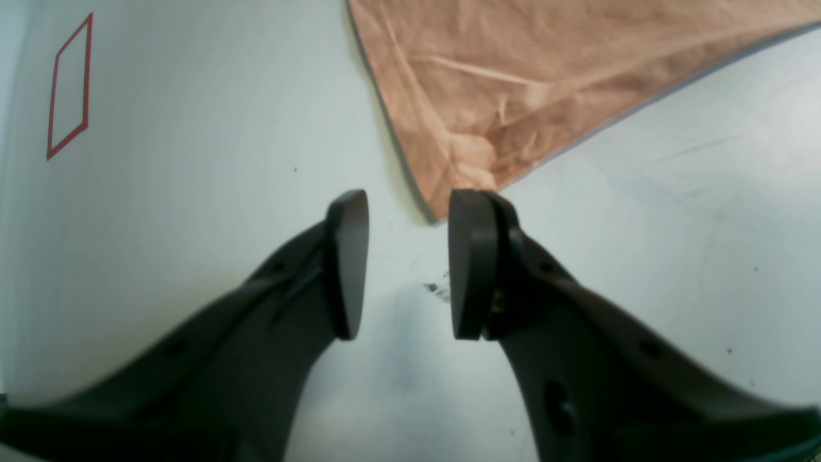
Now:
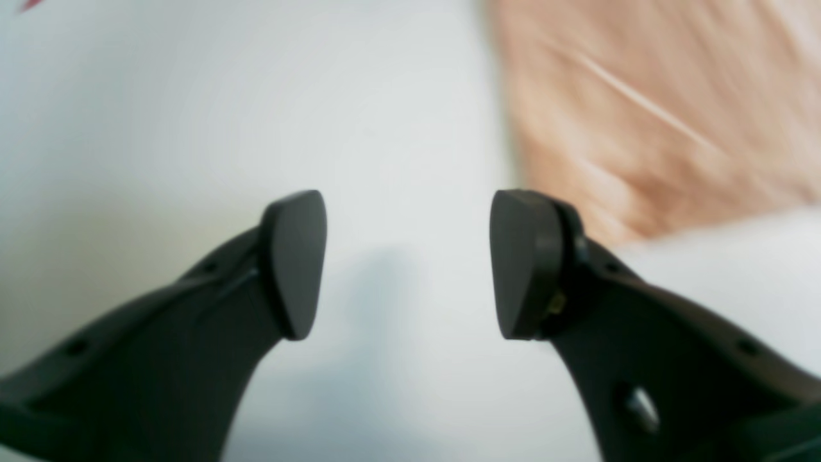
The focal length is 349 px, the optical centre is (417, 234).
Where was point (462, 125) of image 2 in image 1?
[363, 139]
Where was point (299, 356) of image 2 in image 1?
hidden
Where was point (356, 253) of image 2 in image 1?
hidden
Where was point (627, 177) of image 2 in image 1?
[484, 132]
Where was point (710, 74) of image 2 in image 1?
[527, 31]
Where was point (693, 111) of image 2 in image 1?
[521, 64]
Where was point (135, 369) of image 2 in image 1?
on the gripper
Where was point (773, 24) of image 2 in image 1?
out of view
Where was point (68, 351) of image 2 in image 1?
on the gripper
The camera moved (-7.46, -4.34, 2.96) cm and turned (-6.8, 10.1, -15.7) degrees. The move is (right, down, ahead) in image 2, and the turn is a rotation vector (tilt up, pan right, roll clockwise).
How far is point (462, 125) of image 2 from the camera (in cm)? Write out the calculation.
In image 1: (363, 139)
Lens distortion: small
Without the rotation = (363, 139) rotated by (6.8, -10.1, 15.7) degrees = (331, 68)
Parallax in x = 331 - 462 = -131 px
Pixels from centre = 331 - 417 = -86 px
Depth = (focal length * move right - pixels from centre * move ahead) / parallax = (349 * (-7.46) - (-86) * 2.96) / (-131) = (-2603.54 - (-254.56)) / (-131) = -2348.98 / (-131) = 17.9 cm
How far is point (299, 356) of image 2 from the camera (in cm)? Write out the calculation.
In image 1: hidden, so can't triangulate
Depth by eye ~ 19.1 cm
